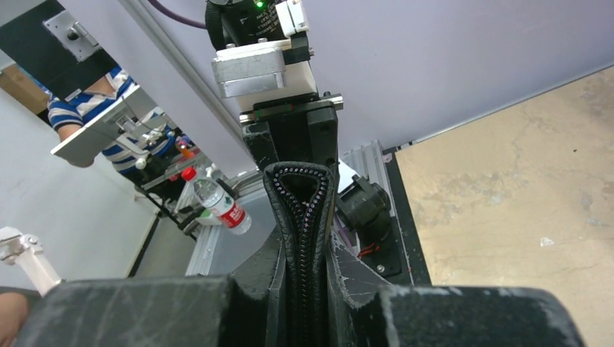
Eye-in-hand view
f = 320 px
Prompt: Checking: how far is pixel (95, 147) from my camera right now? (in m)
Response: Around 1.126 metres.

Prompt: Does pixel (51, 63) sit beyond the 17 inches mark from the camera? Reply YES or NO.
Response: YES.

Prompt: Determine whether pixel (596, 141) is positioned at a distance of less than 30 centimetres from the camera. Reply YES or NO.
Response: NO.

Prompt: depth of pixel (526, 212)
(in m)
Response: Around 0.516 metres.

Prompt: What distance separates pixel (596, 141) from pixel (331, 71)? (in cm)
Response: Around 51.2 centimetres.

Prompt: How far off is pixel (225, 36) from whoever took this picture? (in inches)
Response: Around 9.8 inches.

